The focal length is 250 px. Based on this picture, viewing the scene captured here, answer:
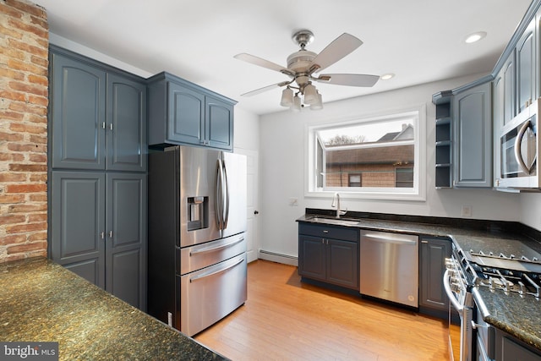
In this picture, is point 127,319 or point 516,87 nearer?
point 127,319

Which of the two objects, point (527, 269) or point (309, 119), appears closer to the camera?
point (527, 269)

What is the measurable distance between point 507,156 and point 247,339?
255 centimetres

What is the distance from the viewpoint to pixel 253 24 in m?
1.90

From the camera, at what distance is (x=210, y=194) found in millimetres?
2424

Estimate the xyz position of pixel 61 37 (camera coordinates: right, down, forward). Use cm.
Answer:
(-173, -118, 208)

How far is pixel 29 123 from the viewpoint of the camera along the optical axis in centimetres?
166

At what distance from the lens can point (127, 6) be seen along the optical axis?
1.71m

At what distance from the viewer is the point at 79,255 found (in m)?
1.97

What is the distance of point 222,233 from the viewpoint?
2.53 meters

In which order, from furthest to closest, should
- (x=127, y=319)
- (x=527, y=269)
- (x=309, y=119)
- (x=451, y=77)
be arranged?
1. (x=309, y=119)
2. (x=451, y=77)
3. (x=527, y=269)
4. (x=127, y=319)

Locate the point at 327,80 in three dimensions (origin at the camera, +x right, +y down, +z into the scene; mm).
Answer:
(443, -774, 1946)

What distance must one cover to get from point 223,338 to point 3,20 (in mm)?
2812

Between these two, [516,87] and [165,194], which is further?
[165,194]

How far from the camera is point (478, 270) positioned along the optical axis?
1529mm

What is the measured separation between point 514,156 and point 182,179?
2.46 meters

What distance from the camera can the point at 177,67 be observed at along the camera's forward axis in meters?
2.65

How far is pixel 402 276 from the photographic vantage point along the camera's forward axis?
268cm

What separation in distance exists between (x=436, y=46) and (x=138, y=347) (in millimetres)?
2906

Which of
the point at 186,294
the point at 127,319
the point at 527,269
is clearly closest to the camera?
the point at 127,319

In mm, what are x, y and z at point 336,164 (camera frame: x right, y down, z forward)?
(1031, -253, 3947)

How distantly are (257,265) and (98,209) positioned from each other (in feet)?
8.81

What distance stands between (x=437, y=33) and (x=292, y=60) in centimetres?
121
